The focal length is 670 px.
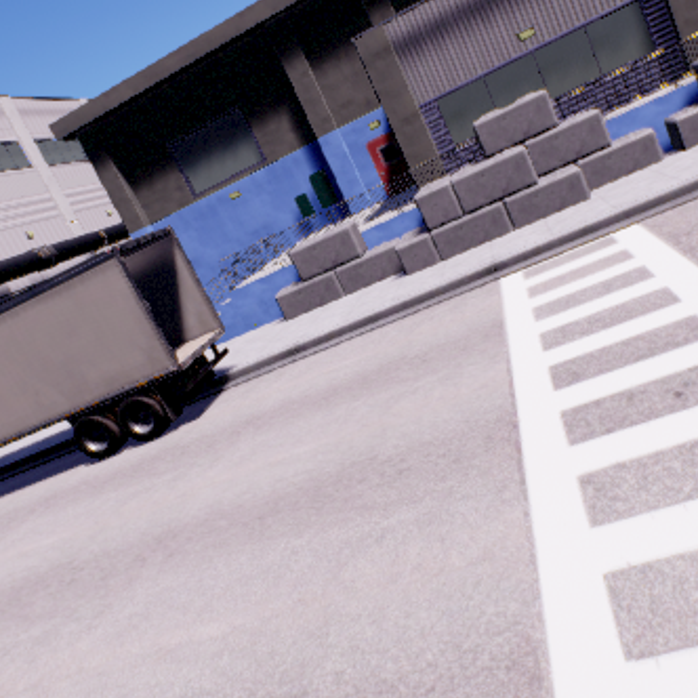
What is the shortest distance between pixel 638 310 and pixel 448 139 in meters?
12.3

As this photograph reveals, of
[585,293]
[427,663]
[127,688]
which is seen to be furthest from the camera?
[585,293]

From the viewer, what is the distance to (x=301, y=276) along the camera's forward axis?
19425 mm

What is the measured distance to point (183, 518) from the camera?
9.68 metres

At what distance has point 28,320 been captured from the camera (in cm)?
1436

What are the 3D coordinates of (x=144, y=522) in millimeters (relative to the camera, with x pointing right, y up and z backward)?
(-3105, -2621, -10277)

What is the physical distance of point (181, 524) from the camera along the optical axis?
31.1ft

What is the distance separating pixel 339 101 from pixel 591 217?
16.4 m

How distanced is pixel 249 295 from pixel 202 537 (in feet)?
42.6

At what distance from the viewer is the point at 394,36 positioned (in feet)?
63.5

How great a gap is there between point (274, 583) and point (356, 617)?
4.57 feet

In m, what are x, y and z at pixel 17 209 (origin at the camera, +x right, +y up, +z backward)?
(-17.24, 7.32, -35.04)

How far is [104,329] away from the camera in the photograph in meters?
14.1

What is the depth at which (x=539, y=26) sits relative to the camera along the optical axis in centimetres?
1860

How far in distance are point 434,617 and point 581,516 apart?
148 centimetres

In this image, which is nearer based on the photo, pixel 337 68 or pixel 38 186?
pixel 337 68

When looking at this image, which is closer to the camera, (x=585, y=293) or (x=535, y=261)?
(x=585, y=293)

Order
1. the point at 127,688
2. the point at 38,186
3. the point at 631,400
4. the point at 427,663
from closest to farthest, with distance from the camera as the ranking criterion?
the point at 427,663
the point at 127,688
the point at 631,400
the point at 38,186

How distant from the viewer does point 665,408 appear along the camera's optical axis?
6.53m

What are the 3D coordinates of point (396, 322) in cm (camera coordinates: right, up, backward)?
(105, 59, -1479)

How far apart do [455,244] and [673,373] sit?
35.0 ft

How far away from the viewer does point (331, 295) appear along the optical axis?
19.5m

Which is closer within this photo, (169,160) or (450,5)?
(450,5)
